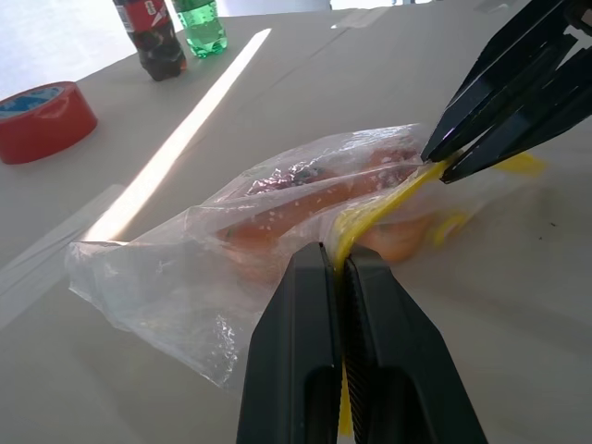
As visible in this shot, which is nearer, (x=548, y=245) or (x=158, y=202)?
(x=548, y=245)

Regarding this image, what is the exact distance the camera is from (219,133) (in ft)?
1.281

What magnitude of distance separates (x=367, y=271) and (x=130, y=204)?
0.302 m

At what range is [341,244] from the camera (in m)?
0.086

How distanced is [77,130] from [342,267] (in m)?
0.502

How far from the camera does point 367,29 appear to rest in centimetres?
54.5

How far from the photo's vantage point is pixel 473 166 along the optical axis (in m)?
0.144

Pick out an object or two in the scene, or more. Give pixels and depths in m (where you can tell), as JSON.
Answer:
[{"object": "yellow strip", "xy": [378, 208], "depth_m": 0.104}, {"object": "clear plastic bag", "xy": [186, 269]}]

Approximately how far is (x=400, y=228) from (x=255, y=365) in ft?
0.452

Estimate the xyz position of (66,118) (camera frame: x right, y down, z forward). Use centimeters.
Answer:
(-28.6, -13.3, 45.5)

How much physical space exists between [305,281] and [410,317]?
21 millimetres

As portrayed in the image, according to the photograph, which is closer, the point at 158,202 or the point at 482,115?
the point at 482,115

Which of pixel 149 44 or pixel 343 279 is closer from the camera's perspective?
pixel 343 279

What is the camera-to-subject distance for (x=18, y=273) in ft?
0.955

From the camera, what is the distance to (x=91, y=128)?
486 millimetres

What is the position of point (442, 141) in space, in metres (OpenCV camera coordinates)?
(0.059, -0.033, 0.145)

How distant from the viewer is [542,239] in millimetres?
192

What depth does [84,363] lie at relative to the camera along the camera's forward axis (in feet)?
0.653
